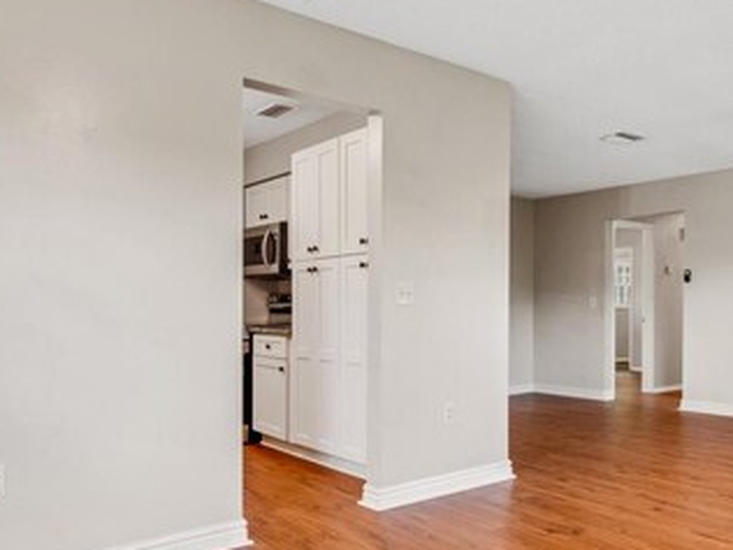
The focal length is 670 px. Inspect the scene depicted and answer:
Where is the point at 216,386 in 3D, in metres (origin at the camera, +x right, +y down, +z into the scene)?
(-0.65, 0.50, 3.13)

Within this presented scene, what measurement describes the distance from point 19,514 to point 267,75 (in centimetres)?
210

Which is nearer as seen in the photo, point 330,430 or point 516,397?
point 330,430

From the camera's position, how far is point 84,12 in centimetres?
286

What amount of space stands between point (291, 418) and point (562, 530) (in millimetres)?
2221

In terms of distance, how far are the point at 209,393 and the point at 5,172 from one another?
1.19 metres

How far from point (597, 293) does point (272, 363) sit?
14.0 feet

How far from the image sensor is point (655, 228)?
878 centimetres

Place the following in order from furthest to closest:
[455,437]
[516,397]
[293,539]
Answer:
[516,397] > [455,437] > [293,539]

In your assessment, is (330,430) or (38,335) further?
(330,430)

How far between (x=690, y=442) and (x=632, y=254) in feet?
21.7

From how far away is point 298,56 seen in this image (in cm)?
338

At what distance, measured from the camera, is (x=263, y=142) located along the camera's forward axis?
225 inches

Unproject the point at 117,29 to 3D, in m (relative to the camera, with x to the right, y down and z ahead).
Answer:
(-1.00, -1.01, 2.93)

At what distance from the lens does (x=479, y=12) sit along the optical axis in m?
3.22

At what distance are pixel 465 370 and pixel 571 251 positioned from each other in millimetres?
4577

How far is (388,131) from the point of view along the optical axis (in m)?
3.69

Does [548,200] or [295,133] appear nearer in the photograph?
[295,133]

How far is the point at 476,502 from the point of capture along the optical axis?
3708 millimetres

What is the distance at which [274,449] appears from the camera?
5.15m

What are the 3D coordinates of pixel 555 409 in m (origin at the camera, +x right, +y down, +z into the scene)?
(2.02, 1.43, 6.91)

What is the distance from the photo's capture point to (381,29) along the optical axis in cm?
348

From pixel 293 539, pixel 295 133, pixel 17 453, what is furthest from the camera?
pixel 295 133
